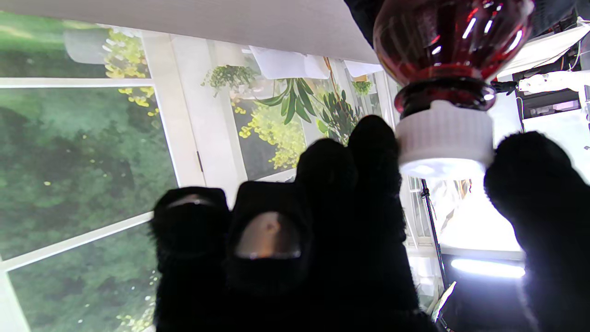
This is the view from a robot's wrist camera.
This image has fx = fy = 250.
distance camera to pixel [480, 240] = 283.2 cm.
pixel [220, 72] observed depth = 49.3 cm.
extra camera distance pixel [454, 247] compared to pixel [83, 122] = 253.5 cm.
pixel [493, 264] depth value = 249.5 cm.
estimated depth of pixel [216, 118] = 48.5 cm.
